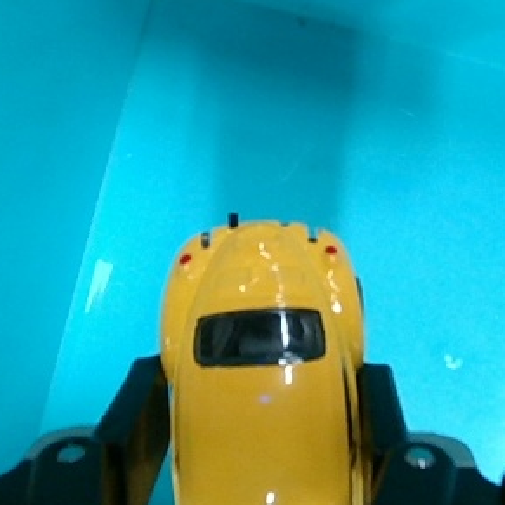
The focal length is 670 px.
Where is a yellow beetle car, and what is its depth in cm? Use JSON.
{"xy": [262, 387], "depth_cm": 13.3}
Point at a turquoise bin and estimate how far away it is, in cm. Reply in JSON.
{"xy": [13, 101], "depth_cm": 20.8}
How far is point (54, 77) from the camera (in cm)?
22.7
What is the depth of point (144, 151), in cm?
27.1
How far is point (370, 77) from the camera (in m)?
0.26
